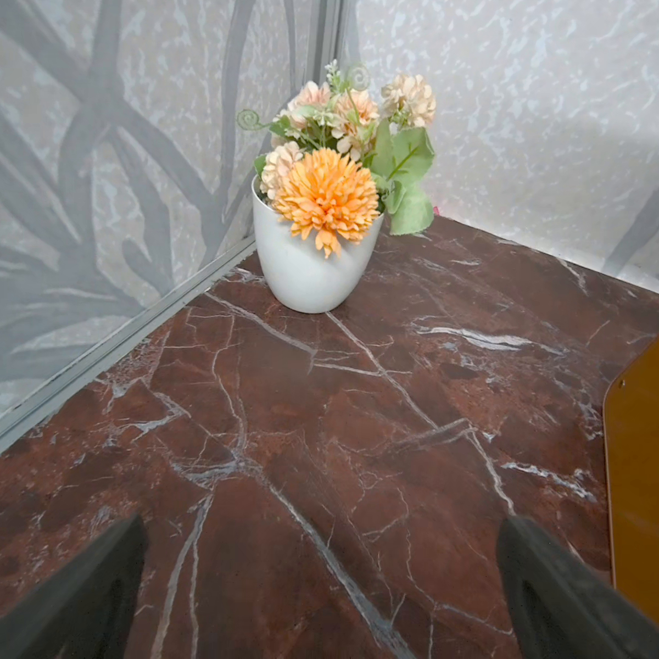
<question>How much approach distance remains between the fingertips and the flower pot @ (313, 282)? (Unit: inches) Roughly is fine. Number only.</question>
<answer>8</answer>
